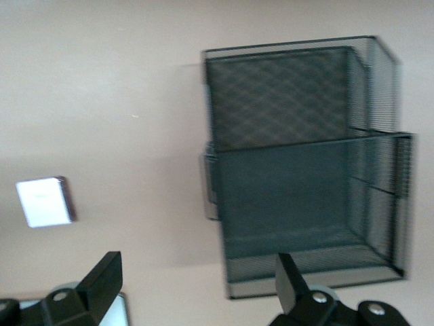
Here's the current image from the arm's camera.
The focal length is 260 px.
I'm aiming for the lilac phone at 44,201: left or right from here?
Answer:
left
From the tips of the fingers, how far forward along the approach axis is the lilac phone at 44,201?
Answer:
29.6 cm
